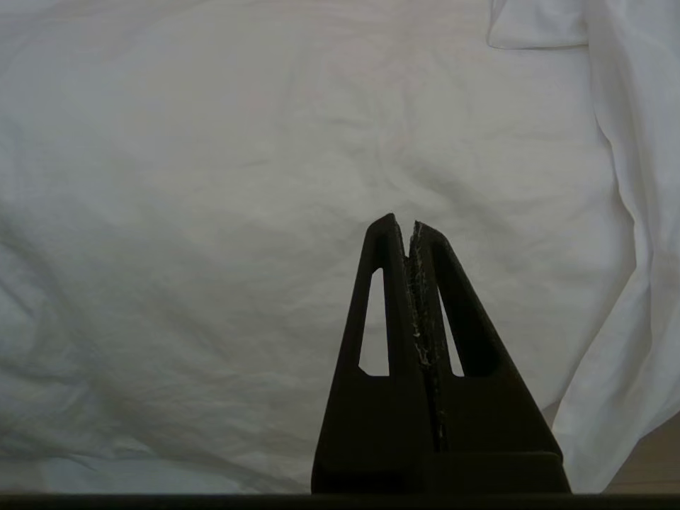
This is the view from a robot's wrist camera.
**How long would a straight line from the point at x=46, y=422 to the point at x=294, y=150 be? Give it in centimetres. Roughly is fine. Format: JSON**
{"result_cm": 34}

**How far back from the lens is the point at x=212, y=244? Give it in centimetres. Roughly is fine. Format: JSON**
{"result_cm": 32}

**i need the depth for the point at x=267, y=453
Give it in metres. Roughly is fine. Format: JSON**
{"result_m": 0.39}

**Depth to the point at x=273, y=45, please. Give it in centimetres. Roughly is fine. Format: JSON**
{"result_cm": 36}

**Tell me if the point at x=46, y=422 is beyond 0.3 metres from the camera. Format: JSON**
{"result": true}

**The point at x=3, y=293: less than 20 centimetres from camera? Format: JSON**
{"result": false}

